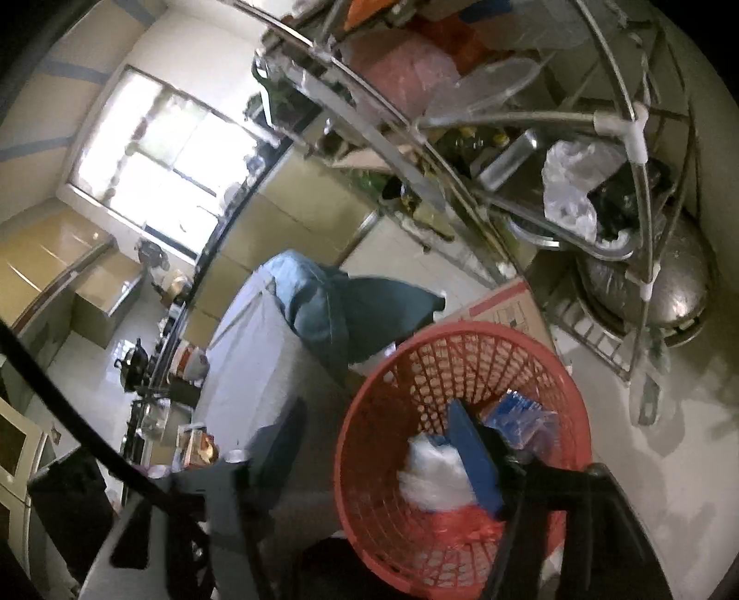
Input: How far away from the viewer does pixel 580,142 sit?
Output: 10.9 inches.
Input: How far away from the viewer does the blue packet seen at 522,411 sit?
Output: 9.8 inches.
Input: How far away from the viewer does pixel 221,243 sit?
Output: 59.4 inches.
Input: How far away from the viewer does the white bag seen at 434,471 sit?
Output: 10.7 inches.
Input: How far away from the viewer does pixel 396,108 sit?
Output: 12.4 inches.
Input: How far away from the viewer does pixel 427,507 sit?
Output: 10.3 inches.
